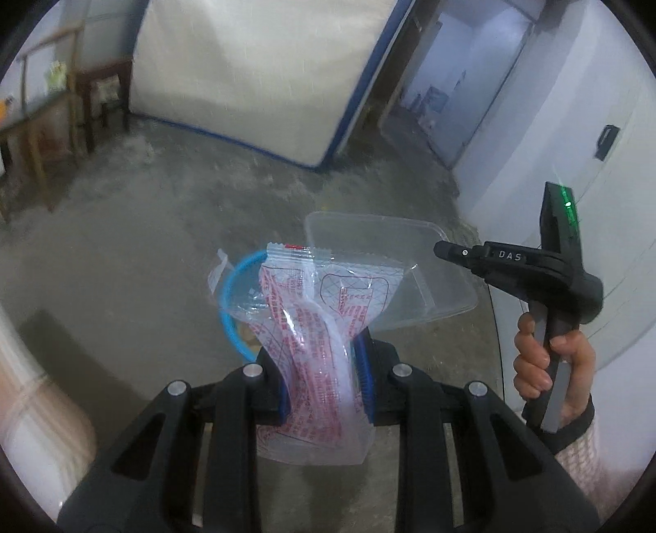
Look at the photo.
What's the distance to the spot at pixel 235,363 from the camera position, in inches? 20.2 inches.
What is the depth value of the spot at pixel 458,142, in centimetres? 198.0 centimetres.
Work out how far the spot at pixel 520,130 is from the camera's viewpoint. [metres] 1.062 metres.
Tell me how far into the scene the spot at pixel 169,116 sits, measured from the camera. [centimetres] 104.0 centimetres.
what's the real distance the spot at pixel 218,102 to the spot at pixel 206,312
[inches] 40.6 inches.
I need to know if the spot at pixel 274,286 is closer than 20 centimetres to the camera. Yes.
